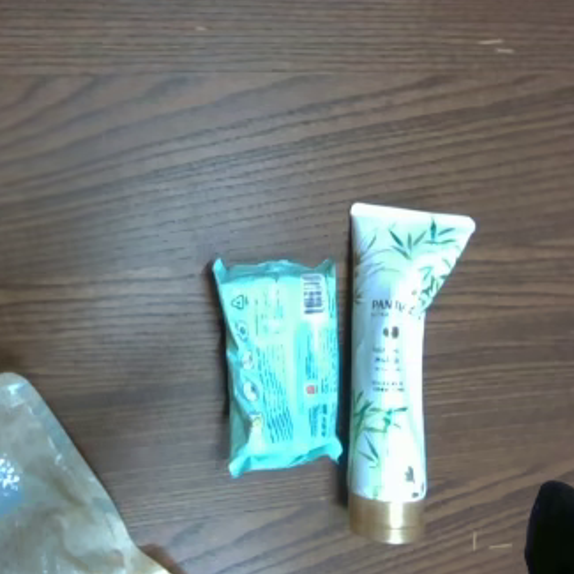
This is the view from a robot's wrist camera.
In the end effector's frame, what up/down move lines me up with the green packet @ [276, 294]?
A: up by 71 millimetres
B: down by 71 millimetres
B: down by 71 millimetres
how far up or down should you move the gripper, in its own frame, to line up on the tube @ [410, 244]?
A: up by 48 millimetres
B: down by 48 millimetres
B: down by 48 millimetres
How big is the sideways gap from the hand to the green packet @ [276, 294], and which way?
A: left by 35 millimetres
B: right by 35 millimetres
B: right by 35 millimetres
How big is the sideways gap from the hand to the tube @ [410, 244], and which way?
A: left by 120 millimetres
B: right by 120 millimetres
B: right by 120 millimetres
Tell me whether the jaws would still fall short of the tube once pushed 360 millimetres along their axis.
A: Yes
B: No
B: No
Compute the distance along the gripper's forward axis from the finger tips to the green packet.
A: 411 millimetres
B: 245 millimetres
B: 245 millimetres
